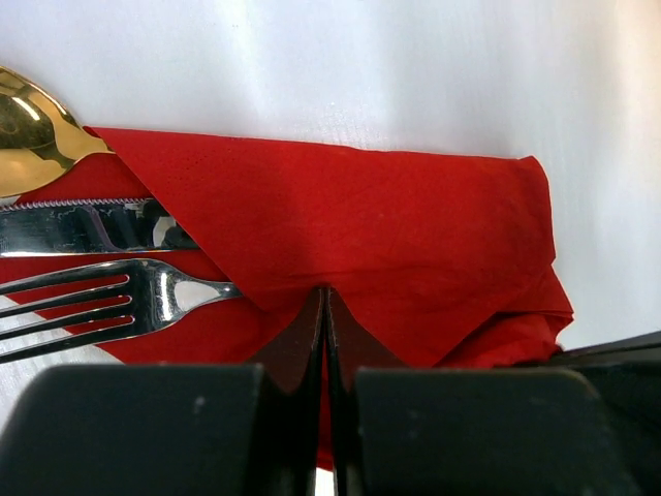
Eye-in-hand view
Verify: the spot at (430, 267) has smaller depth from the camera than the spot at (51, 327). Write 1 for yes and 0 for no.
0
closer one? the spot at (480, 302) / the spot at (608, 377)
the spot at (608, 377)
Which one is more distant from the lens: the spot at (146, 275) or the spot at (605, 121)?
the spot at (605, 121)
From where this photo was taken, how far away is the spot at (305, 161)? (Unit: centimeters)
approximately 14.4 centimeters
